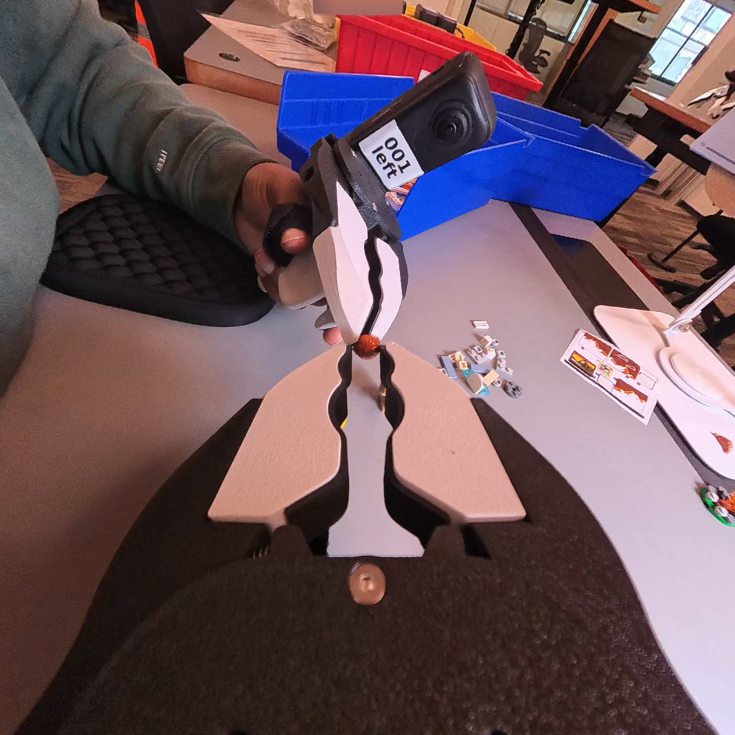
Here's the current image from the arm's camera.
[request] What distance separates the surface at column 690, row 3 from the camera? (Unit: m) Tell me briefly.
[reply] Seen from the camera, the surface at column 690, row 3 lies at a depth of 3.762m.
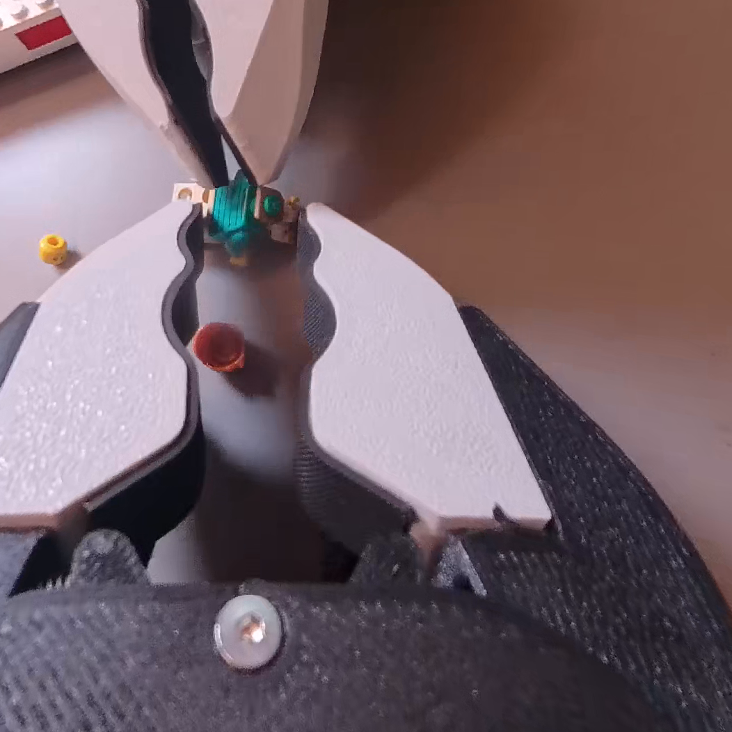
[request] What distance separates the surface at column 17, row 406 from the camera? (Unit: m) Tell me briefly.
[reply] Seen from the camera, the surface at column 17, row 406 lies at a depth of 0.070m.
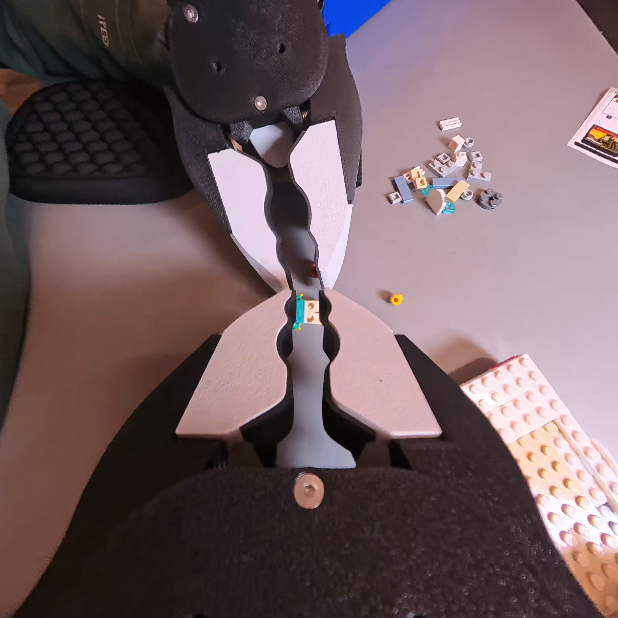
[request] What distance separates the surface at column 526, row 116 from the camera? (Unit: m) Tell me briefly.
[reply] Seen from the camera, the surface at column 526, row 116 lies at a depth of 0.222m.
